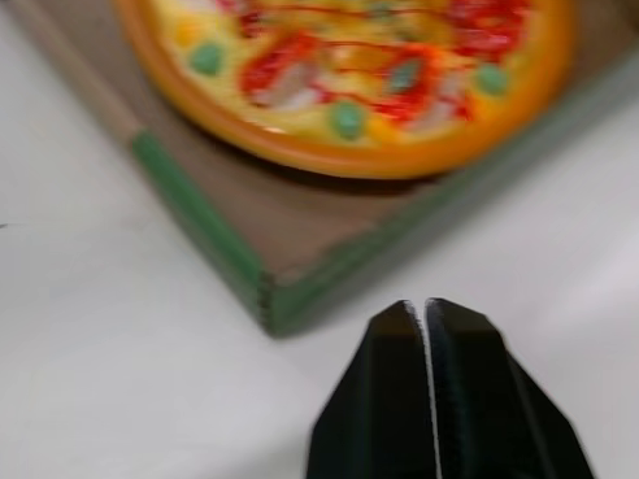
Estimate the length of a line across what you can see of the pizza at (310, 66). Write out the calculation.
Physical span ≈ 14.4 cm
Edge pixels: (166, 66), (569, 66)
Span in pixels = 569 − 166 = 403 px
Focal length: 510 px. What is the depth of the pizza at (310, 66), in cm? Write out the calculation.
Depth = focal length × physical span / span in pixels = 510 × 14.4 / 403 = 18.2 cm
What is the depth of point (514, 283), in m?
0.177
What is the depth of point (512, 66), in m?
0.186
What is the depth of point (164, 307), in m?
0.152
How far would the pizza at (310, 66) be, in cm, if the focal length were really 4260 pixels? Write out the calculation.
Depth = focal length × physical span / span in pixels = 4260 × 14.4 / 403 = 152.2 cm
